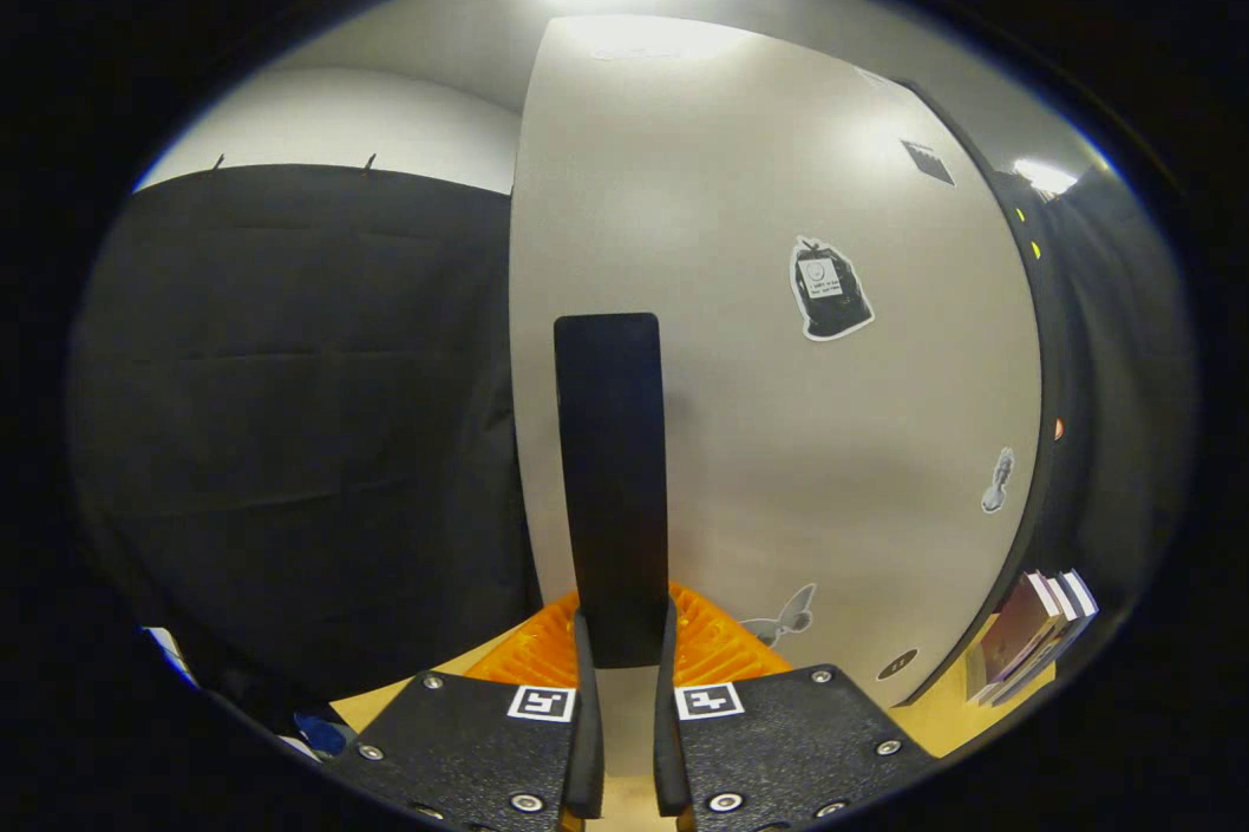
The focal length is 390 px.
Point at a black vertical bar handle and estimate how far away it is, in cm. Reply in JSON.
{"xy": [609, 397], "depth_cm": 11.2}
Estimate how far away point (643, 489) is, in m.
0.117
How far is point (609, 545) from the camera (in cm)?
11.8
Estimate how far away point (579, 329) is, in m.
0.110
